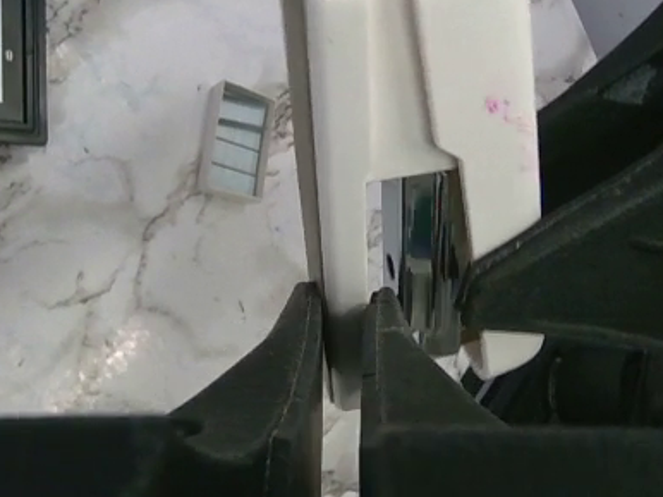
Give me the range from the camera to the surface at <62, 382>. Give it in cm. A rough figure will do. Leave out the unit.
28
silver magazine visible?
yep
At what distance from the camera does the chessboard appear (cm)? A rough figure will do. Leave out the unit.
no chessboard visible
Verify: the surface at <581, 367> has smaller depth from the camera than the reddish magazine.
not in frame
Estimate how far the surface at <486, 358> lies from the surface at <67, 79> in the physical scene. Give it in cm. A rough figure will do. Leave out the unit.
23
